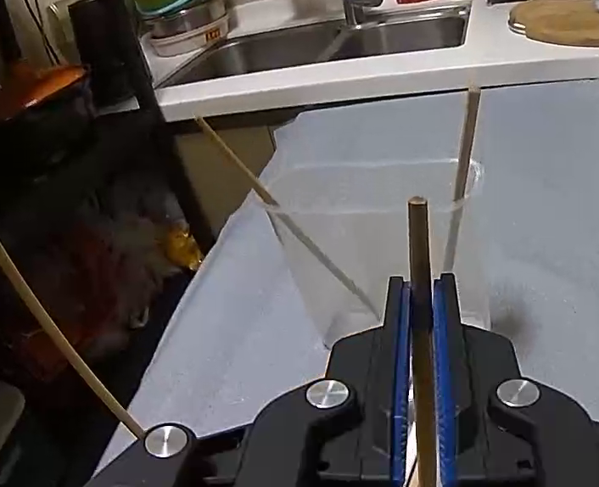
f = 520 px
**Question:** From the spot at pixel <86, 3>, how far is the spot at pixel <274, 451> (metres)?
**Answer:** 1.135

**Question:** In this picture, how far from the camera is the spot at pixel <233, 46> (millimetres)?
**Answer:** 1285

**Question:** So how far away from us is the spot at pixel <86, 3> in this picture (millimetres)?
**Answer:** 968

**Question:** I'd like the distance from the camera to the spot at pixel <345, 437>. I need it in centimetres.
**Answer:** 7.9

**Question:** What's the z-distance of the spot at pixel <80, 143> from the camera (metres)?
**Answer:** 0.866

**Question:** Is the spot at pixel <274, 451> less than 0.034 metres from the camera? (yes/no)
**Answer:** no

